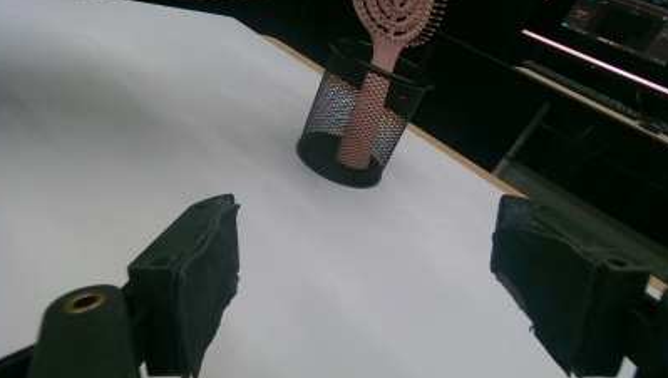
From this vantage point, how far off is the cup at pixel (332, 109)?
About 286 millimeters
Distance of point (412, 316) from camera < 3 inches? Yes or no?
No
